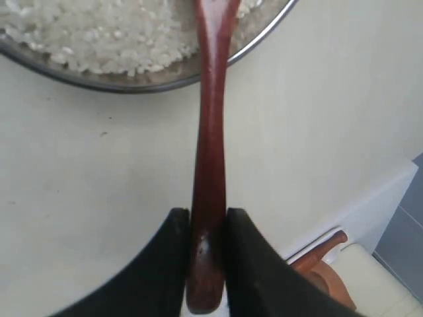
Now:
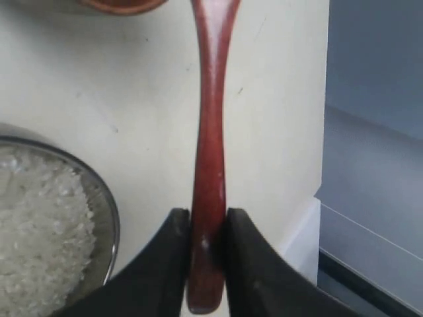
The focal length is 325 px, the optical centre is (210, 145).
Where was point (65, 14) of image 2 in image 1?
out of view
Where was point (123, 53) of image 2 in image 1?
out of view
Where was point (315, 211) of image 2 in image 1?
[408, 177]
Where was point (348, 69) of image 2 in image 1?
out of view
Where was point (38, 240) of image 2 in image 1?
out of view
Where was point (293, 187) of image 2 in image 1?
[405, 131]
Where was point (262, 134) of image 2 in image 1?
[417, 29]
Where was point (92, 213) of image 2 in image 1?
out of view
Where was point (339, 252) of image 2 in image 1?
[388, 256]
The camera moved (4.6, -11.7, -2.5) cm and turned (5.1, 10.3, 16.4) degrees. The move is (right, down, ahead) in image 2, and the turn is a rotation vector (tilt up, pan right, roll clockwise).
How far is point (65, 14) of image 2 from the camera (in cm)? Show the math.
In image 1: out of view, so can't triangulate
Depth ≈ 16.5 cm
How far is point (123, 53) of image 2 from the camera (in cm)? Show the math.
In image 1: out of view, so can't triangulate
Depth ≈ 20.0 cm
